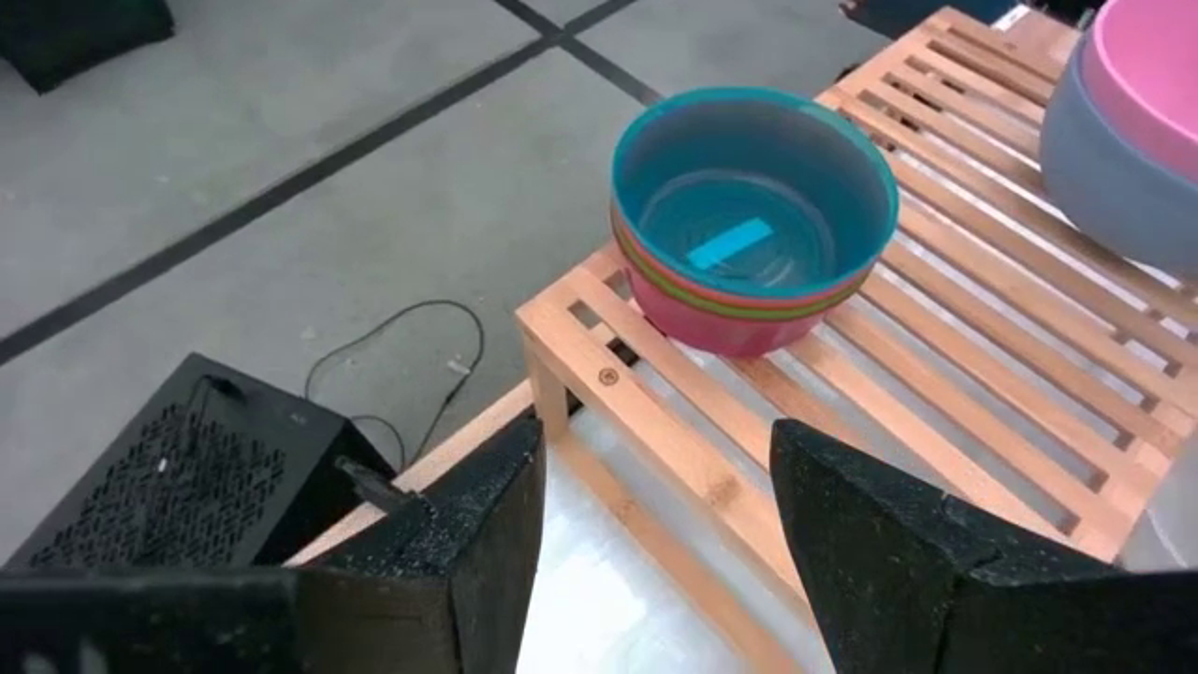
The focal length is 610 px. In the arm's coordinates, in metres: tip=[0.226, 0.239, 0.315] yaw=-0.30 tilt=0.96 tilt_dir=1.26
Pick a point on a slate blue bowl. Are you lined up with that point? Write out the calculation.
Slate blue bowl: pixel (1129, 203)
Where the gripper would land if lowered straight down: (628, 617)
Offset right in the picture ≈ 0.235 m
Offset up in the picture ≈ 0.168 m
Picture right, in the arm's axes = (cos(yaw), sin(yaw)) = (cos(-0.30), sin(-0.30)) = (0.955, -0.296)
Picture up, in the arm's axes = (-sin(yaw), cos(yaw)) = (0.296, 0.955)
Move = offset right × picture right + offset up × picture up = 0.235 × (0.955, -0.296) + 0.168 × (0.296, 0.955) = (0.274, 0.091) m
Goal = tip + move = (0.226, 0.239) + (0.274, 0.091) = (0.500, 0.330) m
Length of the move = √(0.274² + 0.091²) = 0.289 m
Lined up (within 0.02 m)? 0.289 ≥ 0.02, so no
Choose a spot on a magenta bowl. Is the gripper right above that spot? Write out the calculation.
Magenta bowl: pixel (1142, 49)
Where the gripper would land if lowered straight down: (628, 617)
Offset right in the picture ≈ 0.269 m
Offset up in the picture ≈ 0.257 m
Picture right, in the arm's axes = (cos(yaw), sin(yaw)) = (cos(-0.30), sin(-0.30)) = (0.955, -0.296)
Picture up, in the arm's axes = (-sin(yaw), cos(yaw)) = (0.296, 0.955)
Move = offset right × picture right + offset up × picture up = 0.269 × (0.955, -0.296) + 0.257 × (0.296, 0.955) = (0.333, 0.166) m
Goal = tip + move = (0.226, 0.239) + (0.333, 0.166) = (0.559, 0.405) m
Length of the move = √(0.333² + 0.166²) = 0.372 m
Lined up (within 0.02 m)? 0.372 ≥ 0.02, so no
